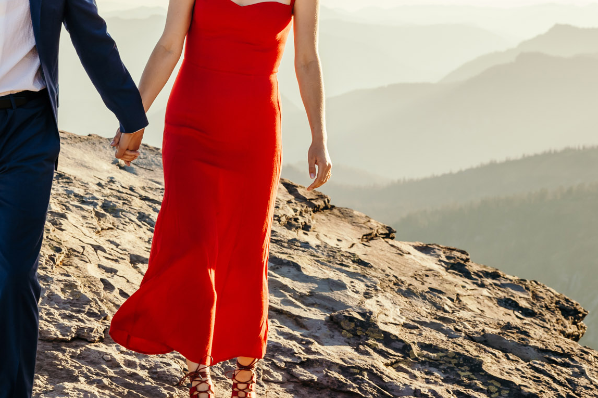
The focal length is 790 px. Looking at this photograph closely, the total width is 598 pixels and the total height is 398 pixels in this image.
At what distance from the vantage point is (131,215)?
584 cm

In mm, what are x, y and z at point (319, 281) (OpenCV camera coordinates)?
(131, 576, 5766)

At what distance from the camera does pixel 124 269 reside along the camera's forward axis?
16.3 feet

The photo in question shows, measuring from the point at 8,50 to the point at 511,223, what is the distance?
123 ft

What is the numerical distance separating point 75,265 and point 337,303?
1789 millimetres

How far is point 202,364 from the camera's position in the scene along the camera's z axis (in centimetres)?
352

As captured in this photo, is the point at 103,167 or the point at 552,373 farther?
the point at 103,167

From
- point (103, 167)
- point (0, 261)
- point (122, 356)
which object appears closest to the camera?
point (0, 261)

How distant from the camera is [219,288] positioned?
3.70 meters

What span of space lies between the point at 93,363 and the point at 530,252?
109 feet

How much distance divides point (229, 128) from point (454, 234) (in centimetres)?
3845

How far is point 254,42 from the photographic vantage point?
3.49 meters

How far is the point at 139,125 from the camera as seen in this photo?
123 inches

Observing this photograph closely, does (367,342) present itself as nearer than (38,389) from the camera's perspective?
No

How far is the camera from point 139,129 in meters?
3.16

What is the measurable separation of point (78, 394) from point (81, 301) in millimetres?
741

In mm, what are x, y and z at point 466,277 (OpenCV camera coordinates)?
(1408, 655, 7135)

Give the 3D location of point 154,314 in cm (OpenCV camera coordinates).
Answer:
(-66, 52, 364)

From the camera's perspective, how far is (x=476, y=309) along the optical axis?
6.30 meters

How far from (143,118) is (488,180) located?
57.2 meters

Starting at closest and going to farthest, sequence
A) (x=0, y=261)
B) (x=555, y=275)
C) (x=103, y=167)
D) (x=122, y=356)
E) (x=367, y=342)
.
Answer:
(x=0, y=261)
(x=122, y=356)
(x=367, y=342)
(x=103, y=167)
(x=555, y=275)

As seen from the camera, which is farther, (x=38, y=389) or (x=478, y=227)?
(x=478, y=227)

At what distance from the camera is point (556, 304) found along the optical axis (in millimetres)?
7077
